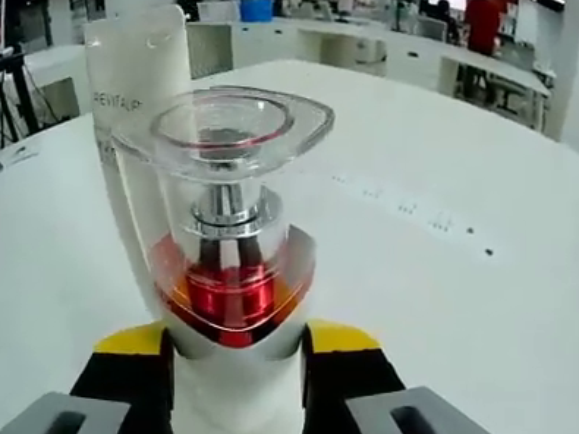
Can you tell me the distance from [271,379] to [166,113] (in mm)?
93

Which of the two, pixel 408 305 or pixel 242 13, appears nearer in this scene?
pixel 408 305

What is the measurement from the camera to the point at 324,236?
0.920ft

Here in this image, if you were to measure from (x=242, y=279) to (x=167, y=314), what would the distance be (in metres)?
0.03

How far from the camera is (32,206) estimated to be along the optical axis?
0.918ft

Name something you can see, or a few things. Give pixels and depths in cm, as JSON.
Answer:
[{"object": "red bottle", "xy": [227, 247], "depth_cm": 7.1}]

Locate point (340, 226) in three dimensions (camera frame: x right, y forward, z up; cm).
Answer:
(4.9, 29.3, -0.9)

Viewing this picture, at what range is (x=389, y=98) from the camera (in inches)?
25.04

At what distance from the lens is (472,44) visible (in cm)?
301.9

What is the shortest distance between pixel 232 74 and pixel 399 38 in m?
2.00

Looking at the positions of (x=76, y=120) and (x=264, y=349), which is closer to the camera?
(x=264, y=349)

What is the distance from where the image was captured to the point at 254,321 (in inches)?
3.09

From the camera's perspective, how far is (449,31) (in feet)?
10.52

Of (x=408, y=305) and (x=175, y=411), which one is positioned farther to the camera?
(x=408, y=305)

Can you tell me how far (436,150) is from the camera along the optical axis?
43.8 centimetres

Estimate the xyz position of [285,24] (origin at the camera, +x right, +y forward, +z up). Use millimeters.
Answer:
(22, 2458, 1755)

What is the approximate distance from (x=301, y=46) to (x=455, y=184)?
98.07 inches

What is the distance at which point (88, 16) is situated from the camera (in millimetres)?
3895
